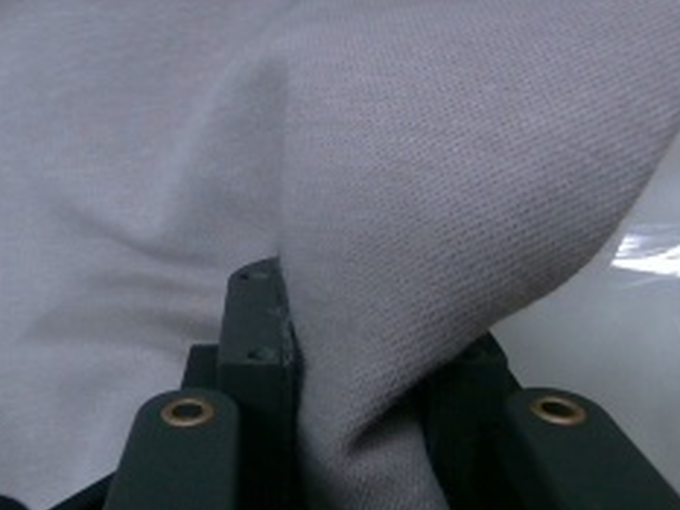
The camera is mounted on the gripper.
[request] Can you tell how far the cloth at pixel (x=363, y=406) is from the camera? A rough figure will do. Use a full sentence.
[reply] The image puts the cloth at pixel (x=363, y=406) at a depth of 75 mm.
[request] The spot at (x=153, y=464) is how far from the camera? A rough figure will do. Use a full sentence.
[reply] The depth of the spot at (x=153, y=464) is 60 mm.
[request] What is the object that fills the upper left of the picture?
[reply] It is a piece of grey fabric.
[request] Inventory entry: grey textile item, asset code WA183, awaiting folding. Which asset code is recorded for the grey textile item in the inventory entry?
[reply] The recorded asset code is WA183.
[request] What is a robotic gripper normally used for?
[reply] It is normally used for grasping and holding objects.
[request] What's the depth of the spot at (x=80, y=190) in this frame? A rough figure will do. Use a full sentence.
[reply] The image puts the spot at (x=80, y=190) at a depth of 133 mm.
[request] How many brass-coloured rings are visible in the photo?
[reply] Two brass-coloured rings.
